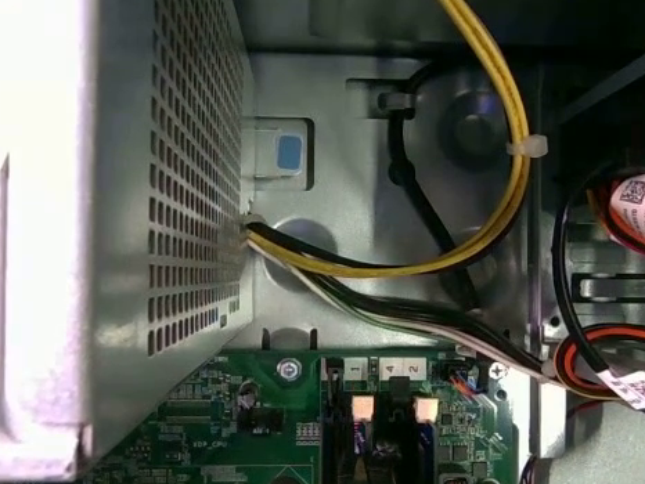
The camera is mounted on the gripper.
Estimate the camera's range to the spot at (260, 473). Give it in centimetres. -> 18.6 cm.
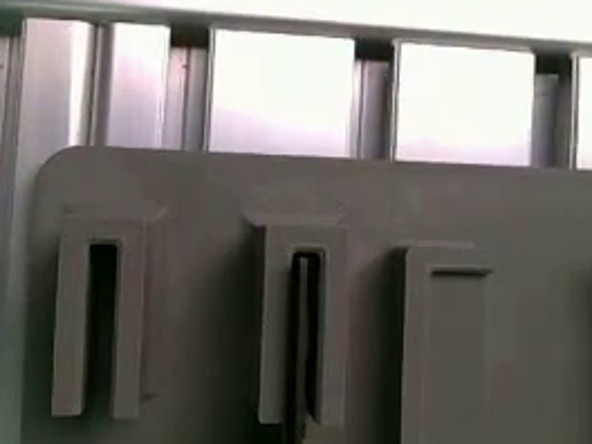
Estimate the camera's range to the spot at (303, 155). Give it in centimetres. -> 18.4 cm.
